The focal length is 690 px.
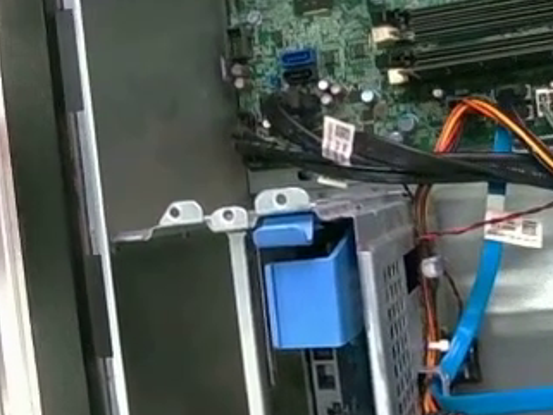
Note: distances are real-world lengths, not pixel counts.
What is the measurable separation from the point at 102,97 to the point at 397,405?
14.2 cm

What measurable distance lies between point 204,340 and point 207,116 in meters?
0.10

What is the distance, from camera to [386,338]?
0.22 m

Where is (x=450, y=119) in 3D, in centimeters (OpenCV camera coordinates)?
(7.5, -3.8, 28.6)

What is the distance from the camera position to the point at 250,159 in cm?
35.1

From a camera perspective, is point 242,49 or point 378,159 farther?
point 242,49

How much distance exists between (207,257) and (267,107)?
0.08 m

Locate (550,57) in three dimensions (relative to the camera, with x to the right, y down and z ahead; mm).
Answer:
(122, -67, 291)

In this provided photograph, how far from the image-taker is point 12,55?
218mm

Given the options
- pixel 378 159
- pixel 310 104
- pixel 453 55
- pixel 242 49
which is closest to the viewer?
pixel 378 159

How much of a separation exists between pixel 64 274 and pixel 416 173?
0.441 ft

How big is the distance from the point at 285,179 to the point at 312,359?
16.9 cm

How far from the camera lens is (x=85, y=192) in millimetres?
219

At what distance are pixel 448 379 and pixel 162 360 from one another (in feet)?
0.37

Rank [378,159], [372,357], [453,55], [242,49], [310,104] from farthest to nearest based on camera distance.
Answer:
[242,49]
[310,104]
[453,55]
[378,159]
[372,357]

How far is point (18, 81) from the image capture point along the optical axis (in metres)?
0.22

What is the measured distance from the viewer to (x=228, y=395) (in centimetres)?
32.7

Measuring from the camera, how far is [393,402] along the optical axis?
0.709 feet

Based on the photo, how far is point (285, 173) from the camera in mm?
367

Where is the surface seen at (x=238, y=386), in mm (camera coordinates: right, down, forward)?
(-17, 86, 338)

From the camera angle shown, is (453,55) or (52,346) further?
(453,55)

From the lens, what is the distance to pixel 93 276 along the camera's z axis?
0.22m

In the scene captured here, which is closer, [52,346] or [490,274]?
[52,346]
